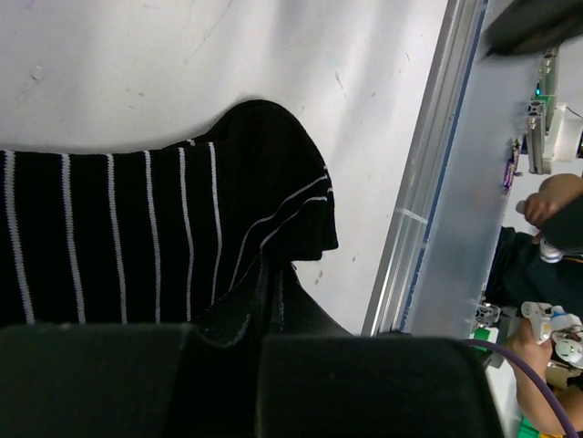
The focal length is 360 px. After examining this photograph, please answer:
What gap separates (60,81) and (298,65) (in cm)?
9.8

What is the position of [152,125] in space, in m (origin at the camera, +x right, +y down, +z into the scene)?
(-0.043, -0.030, 0.112)

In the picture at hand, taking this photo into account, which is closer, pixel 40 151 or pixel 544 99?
pixel 40 151

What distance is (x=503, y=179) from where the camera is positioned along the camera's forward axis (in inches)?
24.81

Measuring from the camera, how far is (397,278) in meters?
0.307

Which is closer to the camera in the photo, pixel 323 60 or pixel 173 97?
pixel 173 97

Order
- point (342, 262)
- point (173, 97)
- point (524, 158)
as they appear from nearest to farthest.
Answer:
point (173, 97) < point (342, 262) < point (524, 158)

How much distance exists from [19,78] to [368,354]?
0.099m

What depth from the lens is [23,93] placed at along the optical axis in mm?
85

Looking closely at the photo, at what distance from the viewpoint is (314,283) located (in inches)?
8.17

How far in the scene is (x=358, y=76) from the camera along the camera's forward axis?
0.652ft

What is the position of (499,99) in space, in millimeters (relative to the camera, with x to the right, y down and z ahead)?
(284, -165, 479)

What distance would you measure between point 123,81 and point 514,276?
3.495 ft

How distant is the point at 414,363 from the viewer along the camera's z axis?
3.2 cm

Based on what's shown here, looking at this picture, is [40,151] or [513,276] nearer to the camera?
[40,151]

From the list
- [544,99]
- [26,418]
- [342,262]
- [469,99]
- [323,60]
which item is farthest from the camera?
[544,99]

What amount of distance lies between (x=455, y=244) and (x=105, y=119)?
0.425 metres

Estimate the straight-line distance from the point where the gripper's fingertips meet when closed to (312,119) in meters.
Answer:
0.074

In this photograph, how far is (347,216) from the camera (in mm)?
222

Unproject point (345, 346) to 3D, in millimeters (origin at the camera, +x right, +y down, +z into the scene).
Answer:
(5, 12, 33)

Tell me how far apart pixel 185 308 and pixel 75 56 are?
8.6 centimetres

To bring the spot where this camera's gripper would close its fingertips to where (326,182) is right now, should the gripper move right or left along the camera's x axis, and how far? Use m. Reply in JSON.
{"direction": "right", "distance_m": 0.020}

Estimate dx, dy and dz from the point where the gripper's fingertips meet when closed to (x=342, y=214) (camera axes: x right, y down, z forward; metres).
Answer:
(0.037, -0.022, 0.066)

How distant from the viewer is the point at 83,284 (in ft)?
0.330

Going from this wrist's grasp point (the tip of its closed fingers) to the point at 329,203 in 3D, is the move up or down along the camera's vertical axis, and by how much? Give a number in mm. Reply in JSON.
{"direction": "up", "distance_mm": 25}

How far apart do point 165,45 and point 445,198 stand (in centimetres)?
31.9

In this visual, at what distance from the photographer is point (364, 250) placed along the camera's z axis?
25.1 centimetres
